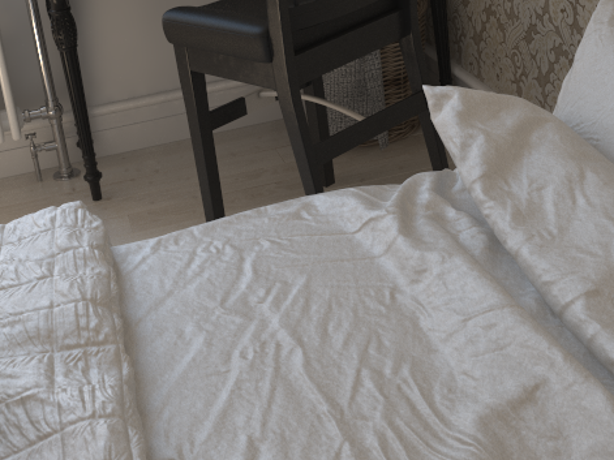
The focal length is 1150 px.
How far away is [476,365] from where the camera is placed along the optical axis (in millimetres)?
1358

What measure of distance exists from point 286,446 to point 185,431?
0.39ft

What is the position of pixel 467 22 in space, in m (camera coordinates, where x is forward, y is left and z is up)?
(3.10, -0.43, 0.55)

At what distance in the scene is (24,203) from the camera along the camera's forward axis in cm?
313

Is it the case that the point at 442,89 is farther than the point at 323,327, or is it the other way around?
the point at 442,89

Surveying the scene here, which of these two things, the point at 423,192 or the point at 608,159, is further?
the point at 423,192

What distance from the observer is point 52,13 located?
284 cm

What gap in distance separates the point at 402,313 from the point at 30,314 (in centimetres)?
47

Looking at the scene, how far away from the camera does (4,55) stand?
3.06 meters

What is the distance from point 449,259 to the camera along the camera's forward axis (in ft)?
4.99

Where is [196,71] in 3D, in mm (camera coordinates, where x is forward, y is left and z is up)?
(2556, 246, 353)

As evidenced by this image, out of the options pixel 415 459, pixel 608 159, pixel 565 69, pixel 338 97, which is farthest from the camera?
pixel 338 97

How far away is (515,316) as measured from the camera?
4.50 feet

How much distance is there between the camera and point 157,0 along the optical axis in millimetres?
3228

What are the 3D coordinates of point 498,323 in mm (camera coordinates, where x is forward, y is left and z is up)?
(1381, -216, -103)

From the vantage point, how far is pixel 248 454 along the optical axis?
1.29 meters

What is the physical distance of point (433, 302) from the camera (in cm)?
149

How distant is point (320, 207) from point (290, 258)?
0.49 feet

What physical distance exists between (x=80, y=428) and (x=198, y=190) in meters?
1.85

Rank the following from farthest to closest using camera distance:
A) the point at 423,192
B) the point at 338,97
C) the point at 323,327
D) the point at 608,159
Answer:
the point at 338,97
the point at 423,192
the point at 608,159
the point at 323,327

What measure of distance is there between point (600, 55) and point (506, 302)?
53 cm

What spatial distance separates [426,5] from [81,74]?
96 centimetres

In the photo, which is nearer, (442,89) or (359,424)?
(359,424)
